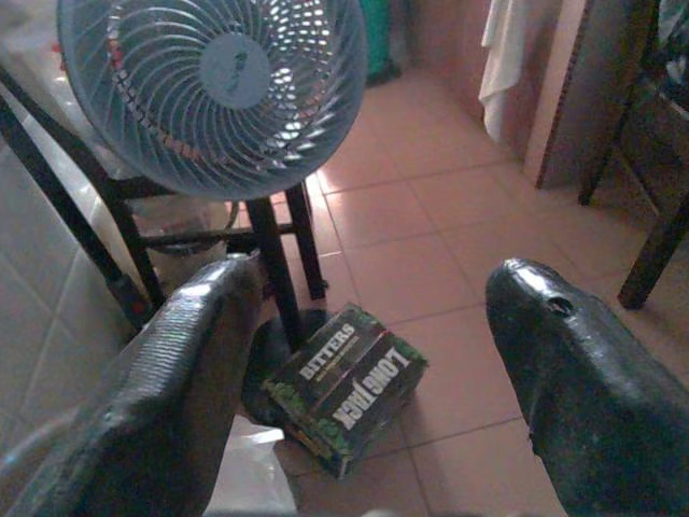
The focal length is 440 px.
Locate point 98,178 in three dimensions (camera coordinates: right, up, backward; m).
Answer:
(-0.409, 0.133, -0.728)

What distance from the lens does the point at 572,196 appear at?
117.3 centimetres

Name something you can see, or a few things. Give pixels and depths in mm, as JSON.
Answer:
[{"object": "dark green printed box", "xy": [345, 389], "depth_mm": 705}]

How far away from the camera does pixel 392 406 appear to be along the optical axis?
0.70 metres

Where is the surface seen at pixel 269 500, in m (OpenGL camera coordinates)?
(-0.066, -0.212, -0.384)

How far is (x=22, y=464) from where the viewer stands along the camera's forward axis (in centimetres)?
41.5

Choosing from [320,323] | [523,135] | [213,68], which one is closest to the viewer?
[213,68]

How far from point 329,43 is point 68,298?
629 mm

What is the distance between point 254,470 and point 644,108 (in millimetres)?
960

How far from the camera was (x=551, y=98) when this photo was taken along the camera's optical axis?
3.568 ft

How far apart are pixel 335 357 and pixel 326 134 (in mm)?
433

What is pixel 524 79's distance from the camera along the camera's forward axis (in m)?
1.18

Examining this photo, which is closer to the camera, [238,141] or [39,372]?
[238,141]

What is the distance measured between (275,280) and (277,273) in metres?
0.02

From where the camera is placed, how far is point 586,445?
65 mm

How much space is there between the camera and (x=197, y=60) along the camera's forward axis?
0.34 meters

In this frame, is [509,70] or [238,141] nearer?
[238,141]

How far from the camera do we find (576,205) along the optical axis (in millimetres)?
1147
